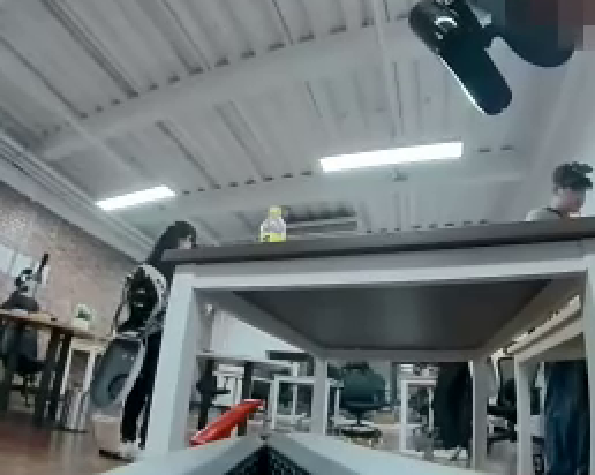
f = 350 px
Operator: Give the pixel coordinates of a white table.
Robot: (390, 275)
